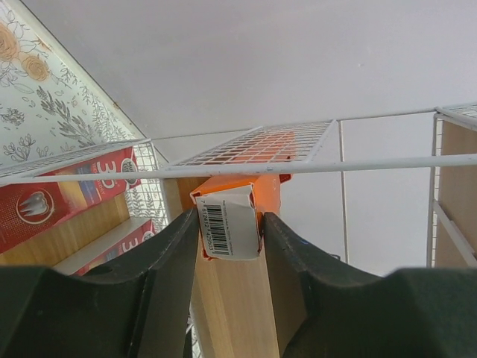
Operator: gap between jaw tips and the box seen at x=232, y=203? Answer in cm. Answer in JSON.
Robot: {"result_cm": 2.0}
